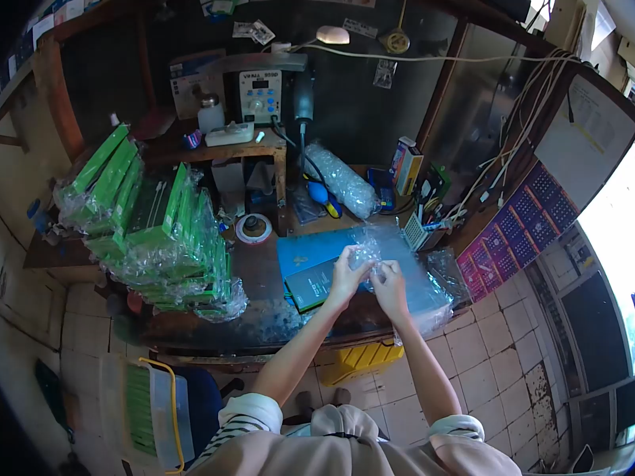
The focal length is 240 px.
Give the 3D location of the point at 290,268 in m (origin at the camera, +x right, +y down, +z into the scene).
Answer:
(-0.069, 0.077, 0.620)

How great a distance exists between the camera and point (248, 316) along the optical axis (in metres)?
0.543

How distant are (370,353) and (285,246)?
0.516m

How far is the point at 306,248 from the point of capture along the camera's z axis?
2.167 feet

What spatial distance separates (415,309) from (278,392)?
0.411 meters

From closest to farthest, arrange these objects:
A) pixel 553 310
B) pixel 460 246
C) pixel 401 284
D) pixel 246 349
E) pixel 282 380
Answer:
pixel 282 380, pixel 401 284, pixel 246 349, pixel 460 246, pixel 553 310

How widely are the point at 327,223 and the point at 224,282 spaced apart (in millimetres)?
342

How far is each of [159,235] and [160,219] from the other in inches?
1.14

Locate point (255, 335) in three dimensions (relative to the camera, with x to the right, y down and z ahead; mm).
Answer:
(-144, 221, 513)

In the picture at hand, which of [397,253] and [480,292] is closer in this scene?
[480,292]

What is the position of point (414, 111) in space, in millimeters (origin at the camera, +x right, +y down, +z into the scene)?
(336, -448, 730)

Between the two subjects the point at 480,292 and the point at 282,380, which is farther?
the point at 480,292

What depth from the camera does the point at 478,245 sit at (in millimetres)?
540

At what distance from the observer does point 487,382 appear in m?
1.159

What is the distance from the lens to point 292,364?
0.347m

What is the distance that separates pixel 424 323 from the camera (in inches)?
21.98

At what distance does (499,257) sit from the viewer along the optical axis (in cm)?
46.5

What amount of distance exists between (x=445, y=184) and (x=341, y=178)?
311mm

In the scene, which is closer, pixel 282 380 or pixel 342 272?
pixel 282 380

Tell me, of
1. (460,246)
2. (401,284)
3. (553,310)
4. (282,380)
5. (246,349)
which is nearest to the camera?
(282,380)

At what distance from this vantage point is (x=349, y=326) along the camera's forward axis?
547mm

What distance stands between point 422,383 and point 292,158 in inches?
29.82

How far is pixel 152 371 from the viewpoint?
0.459 meters
